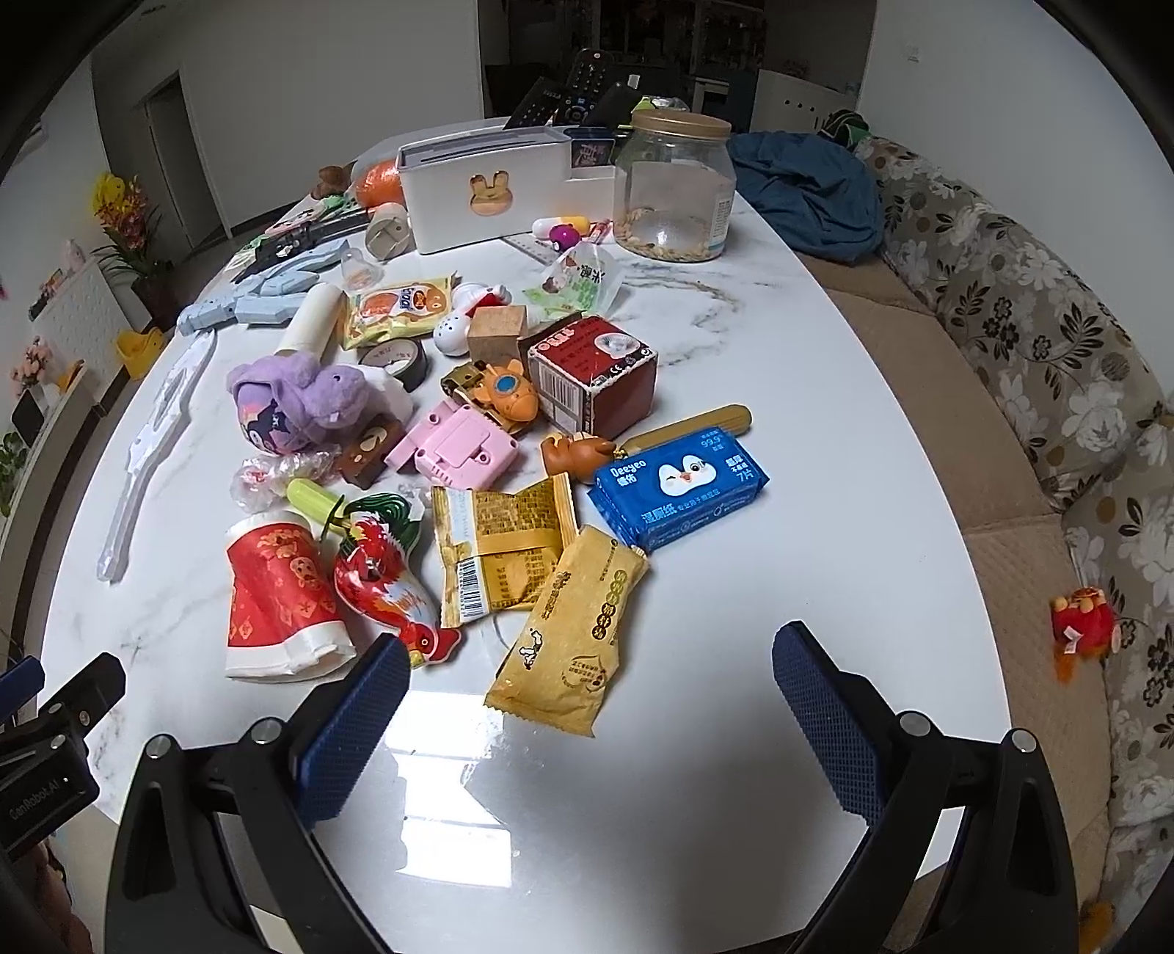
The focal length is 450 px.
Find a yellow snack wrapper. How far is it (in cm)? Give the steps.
Pixel: (556, 674)
Edges: (530, 612), (616, 644)
Span in pixels = sqrt((616 - 530)**2 + (644 - 612)**2) = 92 px
True span ~ 3.6 cm
Distance = focal length * true span / span in pixels = 450 * 3.6 / 92 = 17.6 cm
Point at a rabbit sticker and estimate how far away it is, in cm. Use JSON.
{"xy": [491, 200], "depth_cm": 36.3}
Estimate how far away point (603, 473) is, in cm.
21.8
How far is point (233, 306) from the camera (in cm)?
33.5
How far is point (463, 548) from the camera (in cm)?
20.2
